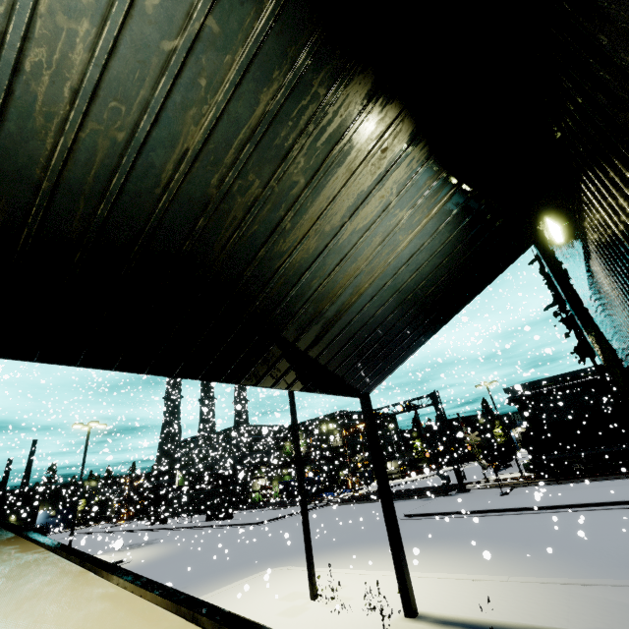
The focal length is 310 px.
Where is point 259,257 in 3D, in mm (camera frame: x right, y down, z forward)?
(-814, -843, 4691)

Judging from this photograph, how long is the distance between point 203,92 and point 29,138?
1.59 meters

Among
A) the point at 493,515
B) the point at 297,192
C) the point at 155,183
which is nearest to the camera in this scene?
the point at 155,183

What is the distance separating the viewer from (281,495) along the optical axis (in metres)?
61.9

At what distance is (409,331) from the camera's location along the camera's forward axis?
8.27 meters

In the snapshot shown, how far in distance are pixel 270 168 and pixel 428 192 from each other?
2.79 m

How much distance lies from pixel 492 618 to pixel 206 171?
10219mm

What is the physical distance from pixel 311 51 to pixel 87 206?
2834 mm

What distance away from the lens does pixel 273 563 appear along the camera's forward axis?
15508 mm

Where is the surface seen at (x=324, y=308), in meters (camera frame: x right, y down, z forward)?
(0.20, -0.12, 6.13)

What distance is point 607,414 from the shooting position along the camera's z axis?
4000 cm

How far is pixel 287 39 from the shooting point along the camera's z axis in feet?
10.1

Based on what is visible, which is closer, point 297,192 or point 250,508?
point 297,192

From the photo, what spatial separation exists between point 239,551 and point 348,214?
22667mm

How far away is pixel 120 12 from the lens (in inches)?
99.3

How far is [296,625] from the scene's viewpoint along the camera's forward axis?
798 cm

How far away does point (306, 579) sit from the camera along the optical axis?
37.6ft

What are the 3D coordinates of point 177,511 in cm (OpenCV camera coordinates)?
(-2039, 2931, 4678)

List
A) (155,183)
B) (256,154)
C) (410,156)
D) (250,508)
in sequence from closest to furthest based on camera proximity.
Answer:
1. (155,183)
2. (256,154)
3. (410,156)
4. (250,508)

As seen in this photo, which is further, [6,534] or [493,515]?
[493,515]

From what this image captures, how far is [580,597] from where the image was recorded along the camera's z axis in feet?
23.4

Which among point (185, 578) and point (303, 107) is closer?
point (303, 107)

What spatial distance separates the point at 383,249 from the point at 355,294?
3.45 ft
